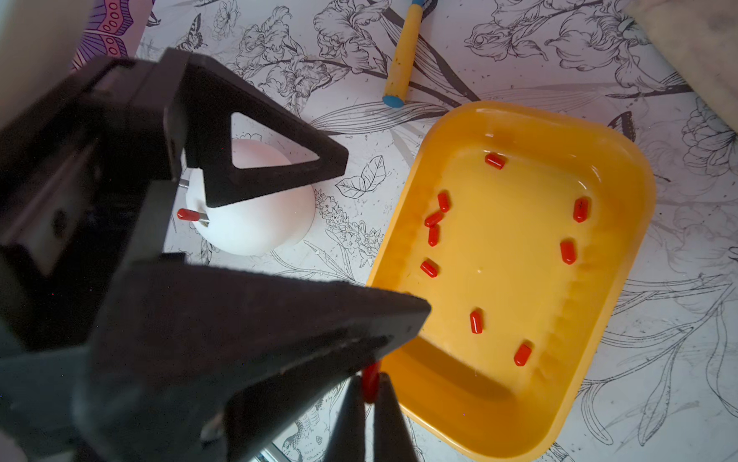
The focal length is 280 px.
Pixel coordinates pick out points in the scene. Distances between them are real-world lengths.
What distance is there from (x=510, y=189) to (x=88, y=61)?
0.294 m

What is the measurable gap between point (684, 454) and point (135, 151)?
1.255ft

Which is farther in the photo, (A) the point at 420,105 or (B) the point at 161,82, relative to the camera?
(A) the point at 420,105

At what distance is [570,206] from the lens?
0.257 m

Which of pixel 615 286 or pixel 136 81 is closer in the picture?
pixel 136 81

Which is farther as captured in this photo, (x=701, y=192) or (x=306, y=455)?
(x=306, y=455)

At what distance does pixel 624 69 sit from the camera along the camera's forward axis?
25.6 cm

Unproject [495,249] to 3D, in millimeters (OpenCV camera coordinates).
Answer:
(123, 16, 275)

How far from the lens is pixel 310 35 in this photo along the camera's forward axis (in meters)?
0.384

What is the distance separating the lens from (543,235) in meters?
0.262

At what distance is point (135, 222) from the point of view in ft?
0.257

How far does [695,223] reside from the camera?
230 mm

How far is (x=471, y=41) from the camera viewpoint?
307 mm

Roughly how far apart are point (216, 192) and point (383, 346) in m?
0.115

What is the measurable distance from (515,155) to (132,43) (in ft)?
2.458

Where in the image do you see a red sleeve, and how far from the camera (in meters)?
(187, 214), 0.247 meters

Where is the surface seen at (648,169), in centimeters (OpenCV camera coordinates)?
(18.6, -3.8, 18.9)

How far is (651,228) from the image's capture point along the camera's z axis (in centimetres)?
23.9
